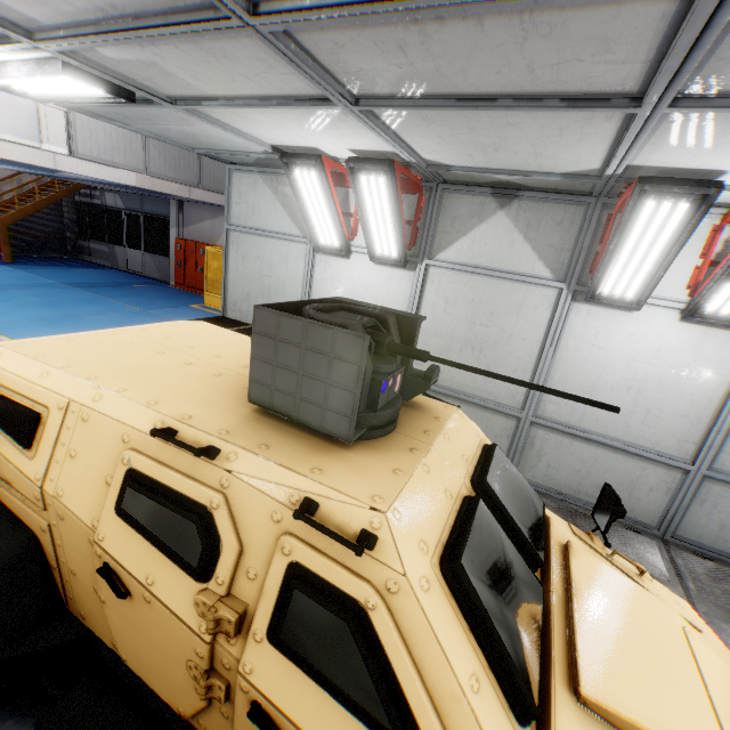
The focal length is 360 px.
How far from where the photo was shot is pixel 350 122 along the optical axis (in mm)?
3348

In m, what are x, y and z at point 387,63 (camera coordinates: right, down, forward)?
(0.13, -1.79, 2.16)

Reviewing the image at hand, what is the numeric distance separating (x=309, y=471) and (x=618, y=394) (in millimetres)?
4772

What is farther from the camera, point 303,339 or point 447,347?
point 447,347

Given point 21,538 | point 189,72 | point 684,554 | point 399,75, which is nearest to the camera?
point 21,538

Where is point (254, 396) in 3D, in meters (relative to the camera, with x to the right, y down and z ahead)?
(-0.57, 0.16, 1.89)

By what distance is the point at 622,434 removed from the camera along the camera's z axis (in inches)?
190

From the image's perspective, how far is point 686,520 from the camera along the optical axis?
4.71 meters

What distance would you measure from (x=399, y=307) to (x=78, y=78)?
4.29 meters

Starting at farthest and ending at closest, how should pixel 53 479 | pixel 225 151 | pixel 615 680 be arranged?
1. pixel 225 151
2. pixel 53 479
3. pixel 615 680

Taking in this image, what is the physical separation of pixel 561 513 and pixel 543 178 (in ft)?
13.9

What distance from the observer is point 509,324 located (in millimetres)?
5141

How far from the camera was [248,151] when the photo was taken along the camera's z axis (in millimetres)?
5414

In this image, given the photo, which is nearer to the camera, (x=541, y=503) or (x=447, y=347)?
(x=541, y=503)

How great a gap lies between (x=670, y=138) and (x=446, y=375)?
3.71 metres

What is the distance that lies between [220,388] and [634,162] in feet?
12.5

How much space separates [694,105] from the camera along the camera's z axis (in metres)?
1.98

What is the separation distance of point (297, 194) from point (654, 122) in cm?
416

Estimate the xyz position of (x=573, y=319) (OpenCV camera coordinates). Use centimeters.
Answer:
(273, -59, 479)

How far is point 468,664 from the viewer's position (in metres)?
1.22

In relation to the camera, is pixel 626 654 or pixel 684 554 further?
pixel 684 554

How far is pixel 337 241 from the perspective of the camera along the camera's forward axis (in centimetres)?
577

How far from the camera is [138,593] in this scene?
1.61m
